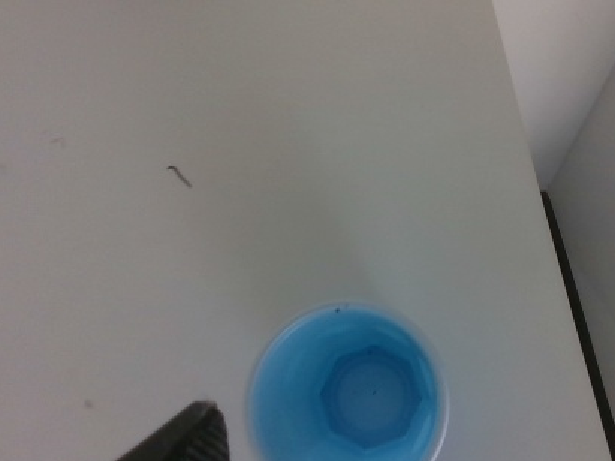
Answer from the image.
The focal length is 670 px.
[request] Give a pixel on the cup, and its distance along the optical axis in centimetres. Format: JSON
[reply] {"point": [349, 407], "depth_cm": 31.0}
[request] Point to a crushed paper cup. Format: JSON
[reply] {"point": null}
